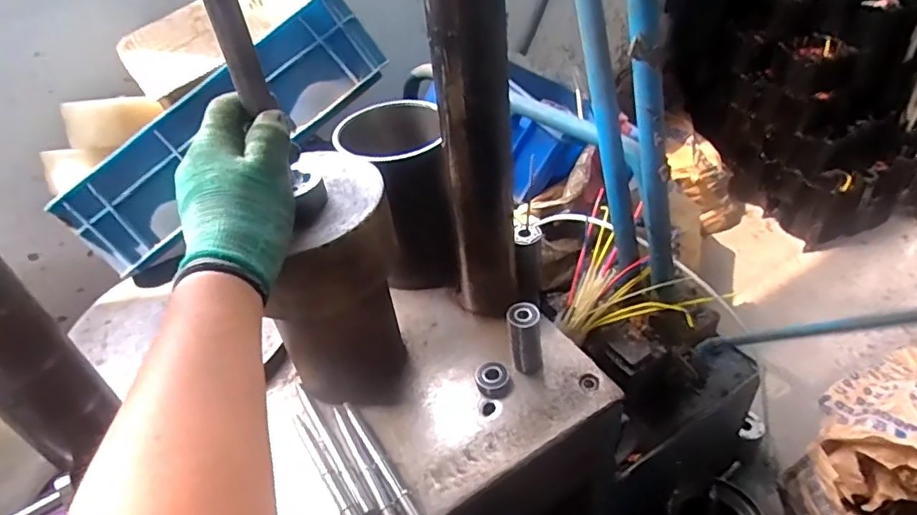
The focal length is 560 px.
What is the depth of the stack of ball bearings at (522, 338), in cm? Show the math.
Opposite edges: (523, 302), (525, 374)
Actual span ≈ 7.3 cm
Span in pixels = sqrt((525 - 523)^2 + (374 - 302)^2) = 72 px
Depth = focal length * actual span / span in pixels = 560 * 7.3 / 72 = 56.8 cm
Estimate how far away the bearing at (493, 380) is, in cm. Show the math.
Opposite edges: (474, 381), (512, 381)
Actual span ≈ 3.8 cm
Span in pixels = 512 - 474 = 38 px
Depth = focal length * actual span / span in pixels = 560 * 3.8 / 38 = 56.0 cm
